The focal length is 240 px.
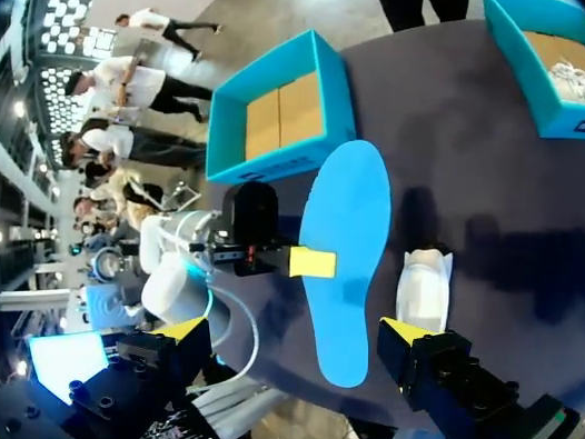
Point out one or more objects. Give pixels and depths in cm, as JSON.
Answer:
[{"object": "shoe", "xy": [425, 285], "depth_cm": 30.8}, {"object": "insole", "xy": [346, 253], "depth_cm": 19.6}]

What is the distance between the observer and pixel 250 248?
0.247m

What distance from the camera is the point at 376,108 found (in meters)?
0.453

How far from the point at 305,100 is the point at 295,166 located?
0.205m

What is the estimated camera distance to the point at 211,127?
0.604 m

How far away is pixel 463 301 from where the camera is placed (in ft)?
1.080

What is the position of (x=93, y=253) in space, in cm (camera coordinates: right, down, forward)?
(-254.1, 38.0, 217.2)

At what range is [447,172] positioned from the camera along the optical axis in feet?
1.192

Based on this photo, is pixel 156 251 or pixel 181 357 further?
pixel 156 251

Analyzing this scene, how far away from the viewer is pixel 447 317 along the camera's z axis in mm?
345

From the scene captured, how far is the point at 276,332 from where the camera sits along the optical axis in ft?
1.983

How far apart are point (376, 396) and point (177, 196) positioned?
2.855 metres

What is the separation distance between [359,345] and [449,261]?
27.0cm

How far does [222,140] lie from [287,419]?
2.190 metres

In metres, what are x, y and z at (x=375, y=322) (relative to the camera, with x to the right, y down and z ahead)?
(0.175, 0.216, 0.437)

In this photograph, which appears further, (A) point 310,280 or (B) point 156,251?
(B) point 156,251

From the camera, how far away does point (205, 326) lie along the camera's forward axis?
10.1 centimetres
